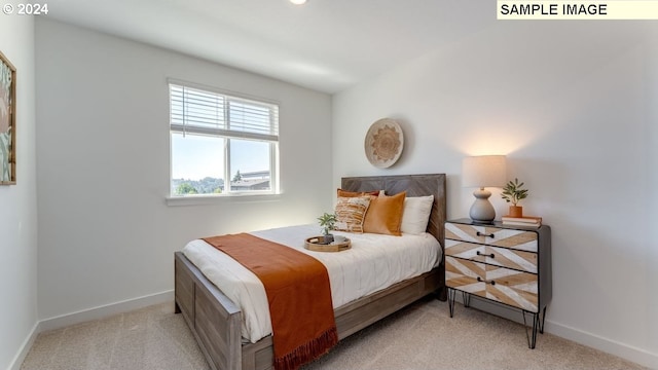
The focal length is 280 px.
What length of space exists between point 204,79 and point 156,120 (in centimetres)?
70

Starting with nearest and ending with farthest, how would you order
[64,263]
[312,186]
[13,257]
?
[13,257], [64,263], [312,186]

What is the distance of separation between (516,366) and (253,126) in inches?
135

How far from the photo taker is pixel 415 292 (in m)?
2.50

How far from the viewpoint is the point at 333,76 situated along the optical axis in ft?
12.0

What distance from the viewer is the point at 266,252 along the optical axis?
2.08 metres

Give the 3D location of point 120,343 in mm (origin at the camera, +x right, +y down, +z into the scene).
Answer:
(-1556, 1187, 2082)

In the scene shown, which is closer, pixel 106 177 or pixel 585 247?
pixel 585 247

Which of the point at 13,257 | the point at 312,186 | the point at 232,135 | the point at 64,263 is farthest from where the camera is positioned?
the point at 312,186

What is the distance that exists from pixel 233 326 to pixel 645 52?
302 cm

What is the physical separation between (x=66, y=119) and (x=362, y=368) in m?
3.09

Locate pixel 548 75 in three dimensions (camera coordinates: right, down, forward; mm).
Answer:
(1746, -871, 2217)

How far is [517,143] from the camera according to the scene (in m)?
2.40

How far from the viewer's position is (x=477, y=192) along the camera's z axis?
7.97 ft

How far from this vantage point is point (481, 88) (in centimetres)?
263

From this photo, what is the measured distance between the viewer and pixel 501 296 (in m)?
2.12

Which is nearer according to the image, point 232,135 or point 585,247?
point 585,247

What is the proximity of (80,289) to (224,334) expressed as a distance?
75.3 inches

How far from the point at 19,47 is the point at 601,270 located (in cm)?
439

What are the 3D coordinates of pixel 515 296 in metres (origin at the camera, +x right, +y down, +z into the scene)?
(1.37, 0.82, 2.05)

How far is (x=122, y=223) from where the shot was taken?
266 centimetres

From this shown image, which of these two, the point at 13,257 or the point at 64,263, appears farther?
the point at 64,263

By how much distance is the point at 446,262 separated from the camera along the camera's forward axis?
249 cm
